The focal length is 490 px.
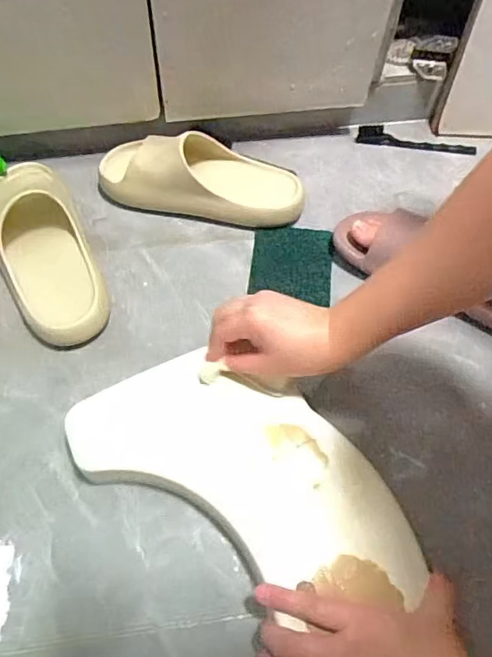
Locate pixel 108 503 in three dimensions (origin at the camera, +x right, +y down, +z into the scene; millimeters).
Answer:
(-128, 163, 460)

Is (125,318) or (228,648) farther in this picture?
(125,318)

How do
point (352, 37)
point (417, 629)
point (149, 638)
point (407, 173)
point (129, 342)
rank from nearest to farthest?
point (417, 629) → point (149, 638) → point (129, 342) → point (352, 37) → point (407, 173)

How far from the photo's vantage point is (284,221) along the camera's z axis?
2.063ft

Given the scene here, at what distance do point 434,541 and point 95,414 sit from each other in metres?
0.340

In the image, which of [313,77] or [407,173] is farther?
[407,173]

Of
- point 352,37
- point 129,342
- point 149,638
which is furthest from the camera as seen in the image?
point 352,37

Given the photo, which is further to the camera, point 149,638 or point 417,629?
point 149,638

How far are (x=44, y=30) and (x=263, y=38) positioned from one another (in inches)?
10.20

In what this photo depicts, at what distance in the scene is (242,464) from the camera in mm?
442

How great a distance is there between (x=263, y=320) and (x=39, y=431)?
0.259 m

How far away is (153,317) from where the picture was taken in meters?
0.564

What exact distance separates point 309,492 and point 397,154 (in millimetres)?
521

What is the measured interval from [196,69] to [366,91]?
238 millimetres

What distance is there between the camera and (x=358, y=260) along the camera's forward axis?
59.3 cm

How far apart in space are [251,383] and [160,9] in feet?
1.406

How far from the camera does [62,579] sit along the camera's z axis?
43.0cm

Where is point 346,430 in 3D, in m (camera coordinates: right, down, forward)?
(0.105, 0.106, 0.523)

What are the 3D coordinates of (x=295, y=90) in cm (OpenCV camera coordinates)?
(6.6, -32.2, 65.4)

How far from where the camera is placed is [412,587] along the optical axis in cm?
40.2

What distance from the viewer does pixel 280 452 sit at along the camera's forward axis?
17.62 inches

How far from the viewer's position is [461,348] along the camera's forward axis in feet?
1.830

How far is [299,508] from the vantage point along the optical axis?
1.409 feet
